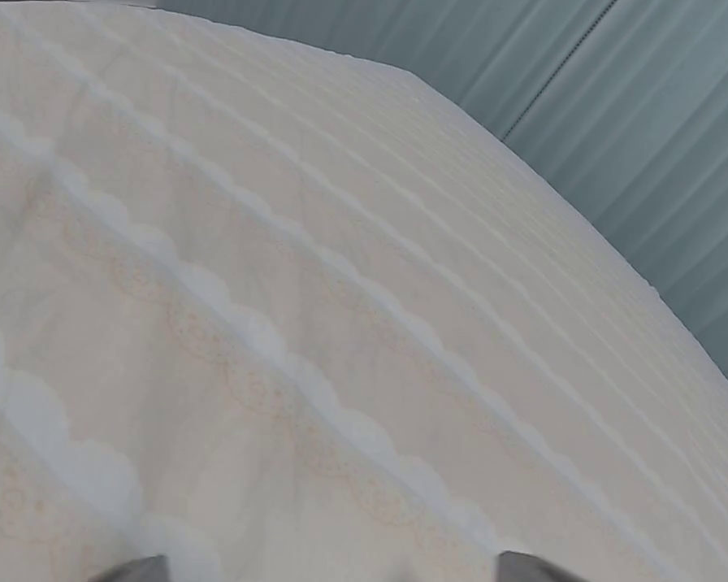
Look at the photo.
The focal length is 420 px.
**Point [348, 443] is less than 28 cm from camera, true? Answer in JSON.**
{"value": true}

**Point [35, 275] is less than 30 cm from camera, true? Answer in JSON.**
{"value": true}

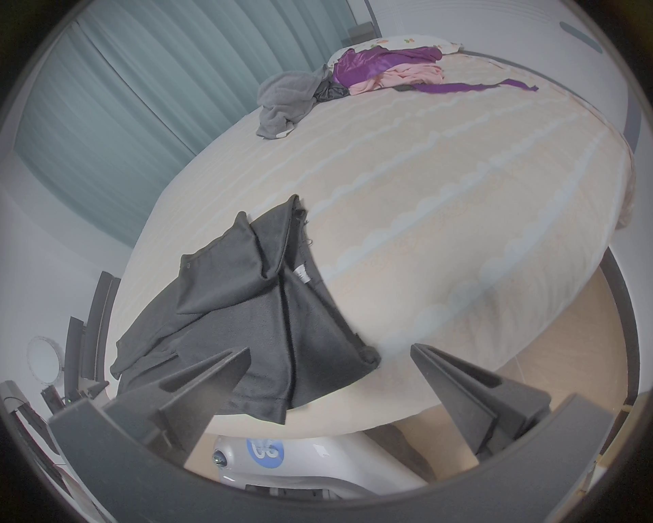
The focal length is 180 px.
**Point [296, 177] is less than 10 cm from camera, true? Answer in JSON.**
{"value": false}

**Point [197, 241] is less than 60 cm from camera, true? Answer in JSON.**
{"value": true}

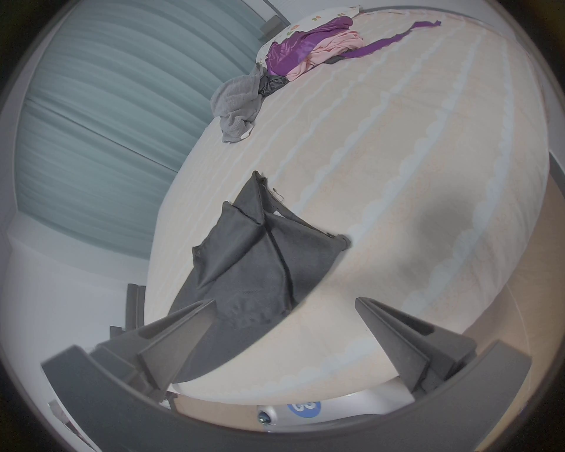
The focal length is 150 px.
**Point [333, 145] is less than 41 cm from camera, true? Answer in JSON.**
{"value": true}

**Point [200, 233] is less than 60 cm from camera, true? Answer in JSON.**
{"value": true}

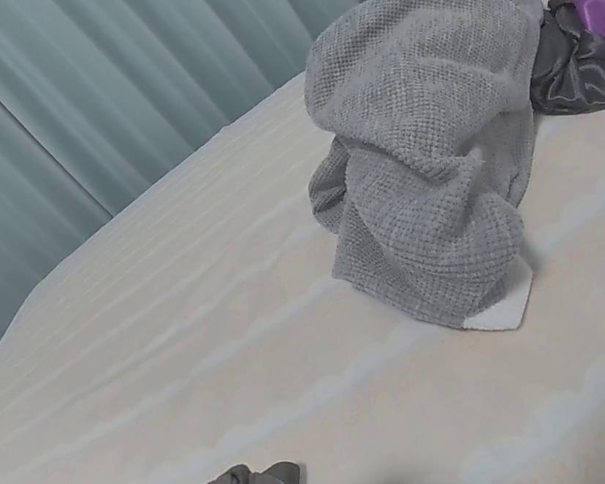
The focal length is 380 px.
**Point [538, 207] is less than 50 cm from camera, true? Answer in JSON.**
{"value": true}

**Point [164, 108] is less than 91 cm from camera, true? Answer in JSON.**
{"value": false}

